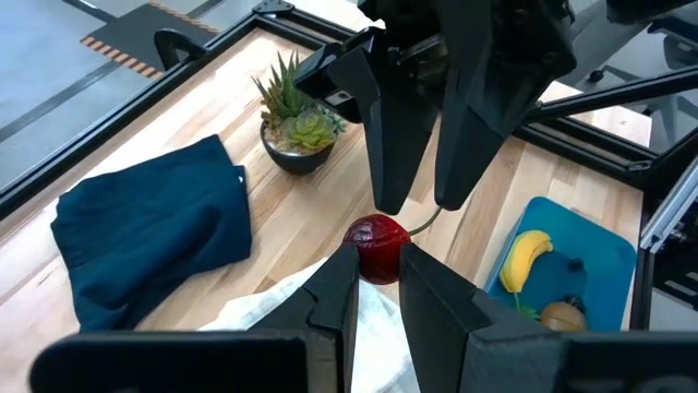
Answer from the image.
Compared with the jaws, the small spiky plant is further to the left in the image.
toward the red berry, the camera-relative depth direction for the small spiky plant: closer
Considering only the image's vertical axis, the way the small spiky plant lies from the red berry is up.
